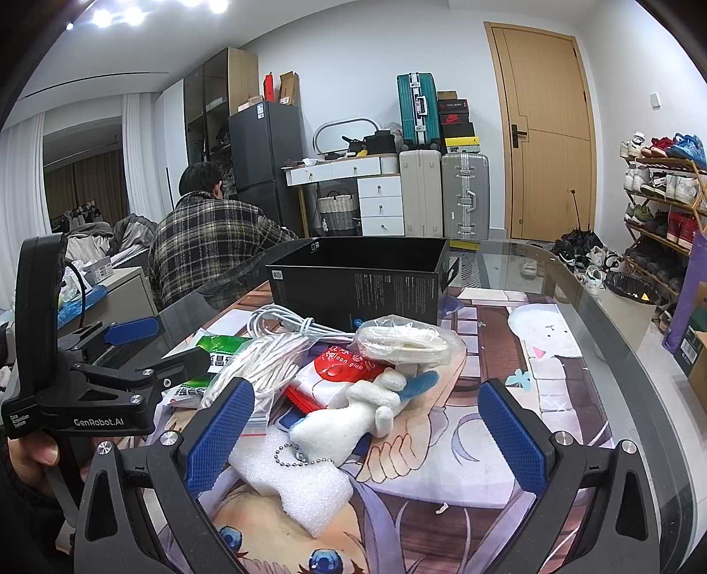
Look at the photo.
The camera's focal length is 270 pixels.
How far is the white plush keychain at (354, 415) from where the picture was taken? Answer in centimetres.
Answer: The camera is 15.1 centimetres from the white plush keychain at (354, 415).
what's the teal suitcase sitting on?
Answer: another suitcase
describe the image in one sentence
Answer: A gripper with blue pads reaches over a glass table with an anime-style mat, a black box and a pile of small items including a white plush and a cable, while a person in a plaid shirt sits facing away in the room behind.
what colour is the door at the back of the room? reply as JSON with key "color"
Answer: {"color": "light brown"}
